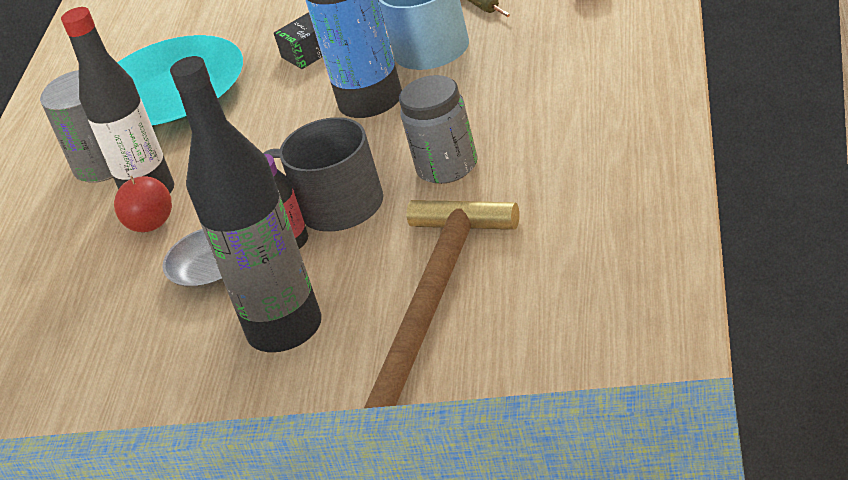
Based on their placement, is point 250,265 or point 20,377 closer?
point 250,265

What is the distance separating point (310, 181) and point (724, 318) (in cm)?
44.0

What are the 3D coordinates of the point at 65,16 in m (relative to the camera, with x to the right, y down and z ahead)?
(-0.366, -0.228, 1.558)

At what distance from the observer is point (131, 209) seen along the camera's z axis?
160.1 cm

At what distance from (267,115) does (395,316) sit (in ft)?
1.367

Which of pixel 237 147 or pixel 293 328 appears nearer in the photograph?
pixel 237 147

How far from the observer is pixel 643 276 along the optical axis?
1.412m

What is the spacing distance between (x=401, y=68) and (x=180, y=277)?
0.398m

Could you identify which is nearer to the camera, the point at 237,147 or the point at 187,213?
the point at 237,147

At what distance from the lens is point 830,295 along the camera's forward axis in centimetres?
260.8

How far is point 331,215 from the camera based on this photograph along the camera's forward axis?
155.4cm

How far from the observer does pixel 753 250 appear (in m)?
2.738

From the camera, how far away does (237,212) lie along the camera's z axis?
1.337 m

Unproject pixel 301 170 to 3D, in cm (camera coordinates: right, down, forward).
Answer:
(-12.2, -6.9, 152.4)

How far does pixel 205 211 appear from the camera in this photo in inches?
52.87

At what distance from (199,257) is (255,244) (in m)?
0.230

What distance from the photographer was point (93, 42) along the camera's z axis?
5.135 ft
